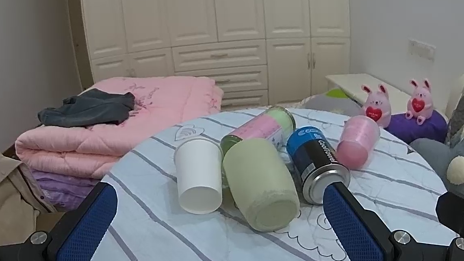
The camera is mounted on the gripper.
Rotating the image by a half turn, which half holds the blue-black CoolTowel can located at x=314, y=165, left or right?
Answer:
left
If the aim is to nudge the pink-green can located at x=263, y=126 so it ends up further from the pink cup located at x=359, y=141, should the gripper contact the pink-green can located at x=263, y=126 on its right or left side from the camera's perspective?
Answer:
right
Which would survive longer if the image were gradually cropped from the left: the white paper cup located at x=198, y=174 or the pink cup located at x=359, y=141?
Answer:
the pink cup
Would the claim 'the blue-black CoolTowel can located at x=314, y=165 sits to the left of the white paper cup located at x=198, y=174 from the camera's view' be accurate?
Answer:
no
